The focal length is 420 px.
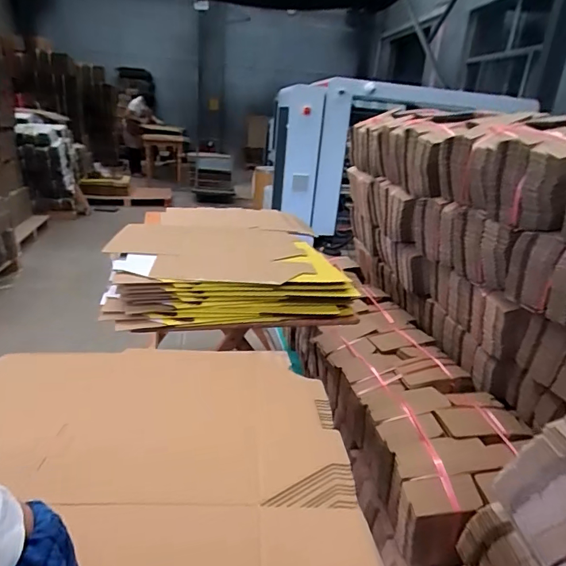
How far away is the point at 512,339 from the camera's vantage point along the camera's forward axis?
1.23m

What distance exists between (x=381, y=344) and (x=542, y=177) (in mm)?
804

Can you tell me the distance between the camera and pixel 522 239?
3.606ft

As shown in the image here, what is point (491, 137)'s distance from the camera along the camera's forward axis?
3.946 feet

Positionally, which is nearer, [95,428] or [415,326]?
[95,428]

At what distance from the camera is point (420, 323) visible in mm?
1776

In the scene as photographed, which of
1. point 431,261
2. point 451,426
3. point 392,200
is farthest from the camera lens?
point 392,200

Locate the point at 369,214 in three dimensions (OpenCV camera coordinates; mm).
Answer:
(449, -356, 2202)

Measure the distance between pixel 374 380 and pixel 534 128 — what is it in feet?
2.91

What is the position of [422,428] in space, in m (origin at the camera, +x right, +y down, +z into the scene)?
(0.394, 0.413, 1.197)

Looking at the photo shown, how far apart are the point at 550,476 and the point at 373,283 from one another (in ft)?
6.27

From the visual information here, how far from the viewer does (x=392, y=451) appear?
1119mm

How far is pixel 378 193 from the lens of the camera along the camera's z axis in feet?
6.50

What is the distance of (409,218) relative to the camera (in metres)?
1.63

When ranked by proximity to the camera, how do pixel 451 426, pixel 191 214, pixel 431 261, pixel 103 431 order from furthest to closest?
pixel 191 214
pixel 431 261
pixel 451 426
pixel 103 431

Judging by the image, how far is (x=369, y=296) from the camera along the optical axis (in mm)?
2032

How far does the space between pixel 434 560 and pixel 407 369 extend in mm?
564

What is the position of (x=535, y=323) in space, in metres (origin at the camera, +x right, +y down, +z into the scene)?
(0.676, 0.110, 1.140)

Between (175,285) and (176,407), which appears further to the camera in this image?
(175,285)

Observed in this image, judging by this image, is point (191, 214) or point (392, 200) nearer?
point (392, 200)

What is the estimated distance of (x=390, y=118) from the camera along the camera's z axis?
2.12m

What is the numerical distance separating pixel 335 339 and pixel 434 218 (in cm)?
57.6

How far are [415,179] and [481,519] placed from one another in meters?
1.18
